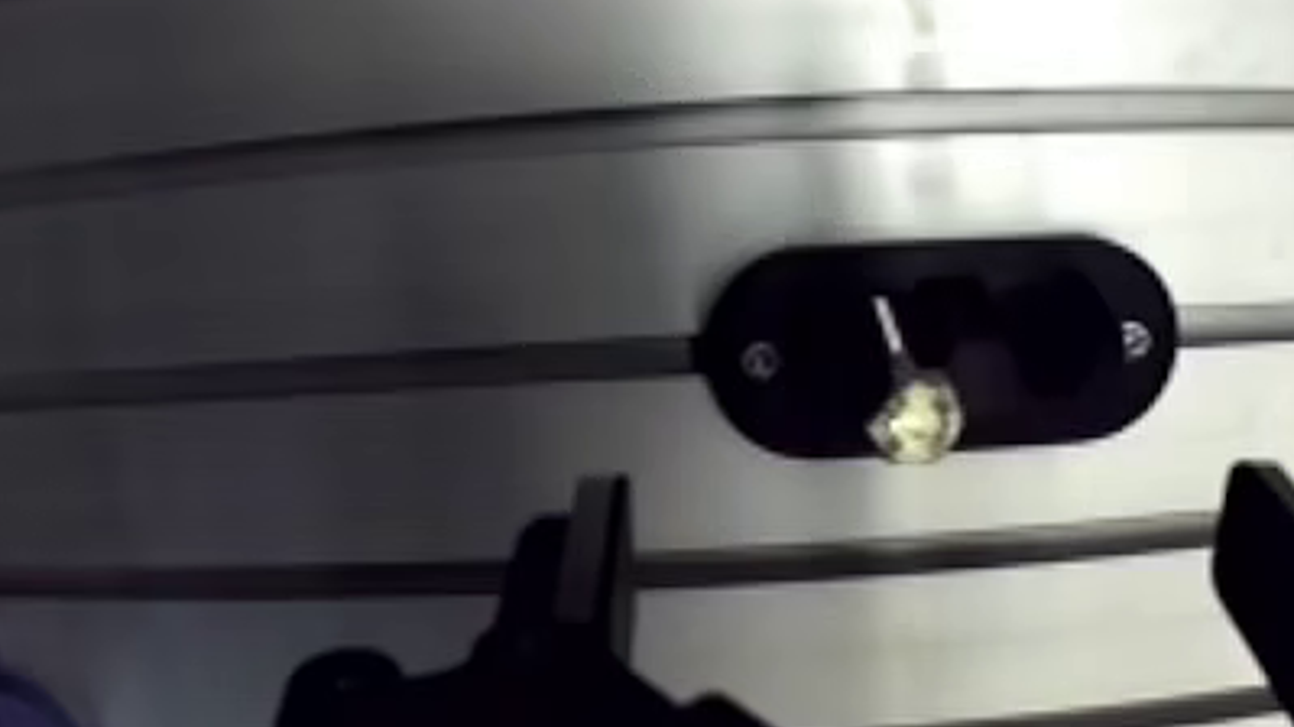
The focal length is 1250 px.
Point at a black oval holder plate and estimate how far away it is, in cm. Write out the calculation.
Location: (1049, 374)
Opposite edges: (692, 359), (1178, 338)
Apparent span = √((1178 - 692)² + (359 - 338)²) = 486 px
Real span ≈ 10.7 cm
Depth = focal length · real span / apparent span = 1250 · 10.7 / 486 = 27.5 cm
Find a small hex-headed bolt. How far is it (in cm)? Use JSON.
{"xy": [912, 417], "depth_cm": 22.0}
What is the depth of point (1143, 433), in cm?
27.6
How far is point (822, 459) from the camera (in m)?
0.28
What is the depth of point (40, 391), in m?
0.28
